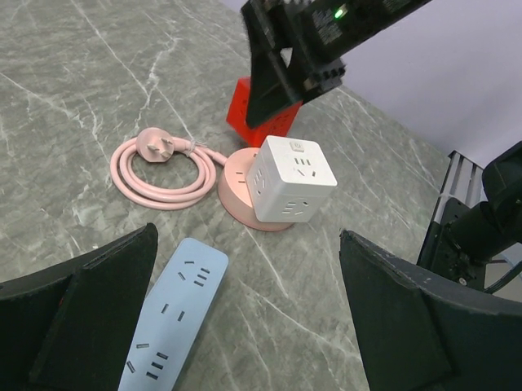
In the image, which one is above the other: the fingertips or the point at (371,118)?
the point at (371,118)
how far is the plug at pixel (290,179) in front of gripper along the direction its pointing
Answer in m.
~0.101 meters
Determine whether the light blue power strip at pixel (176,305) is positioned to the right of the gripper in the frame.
no
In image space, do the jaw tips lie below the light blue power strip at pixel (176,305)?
no
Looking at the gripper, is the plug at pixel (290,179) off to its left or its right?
right
